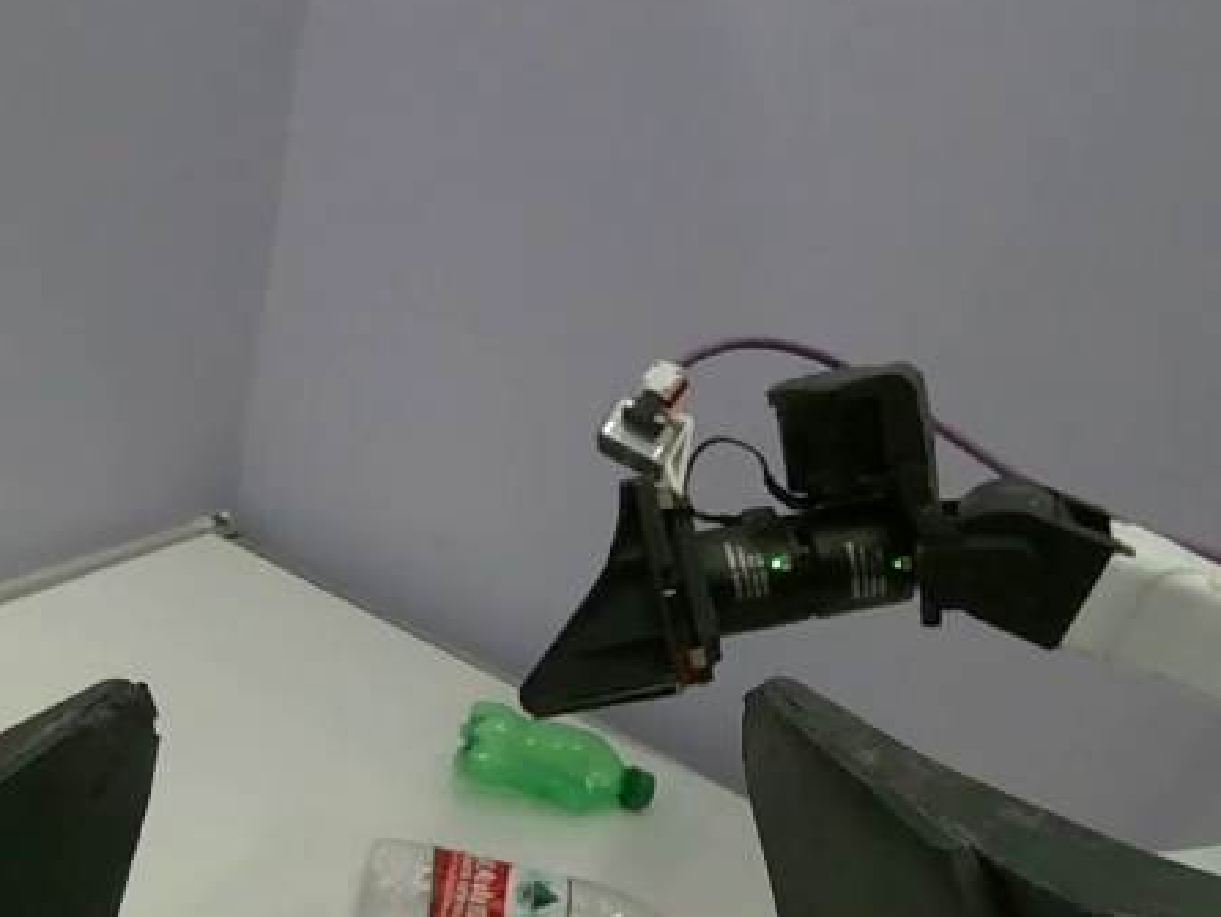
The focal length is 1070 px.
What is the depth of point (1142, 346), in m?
0.71
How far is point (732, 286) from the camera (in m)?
0.84
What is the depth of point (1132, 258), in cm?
70.5
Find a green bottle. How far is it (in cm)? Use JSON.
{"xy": [562, 765], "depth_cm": 82.5}
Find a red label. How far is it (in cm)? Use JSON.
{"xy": [469, 896], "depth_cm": 64.3}
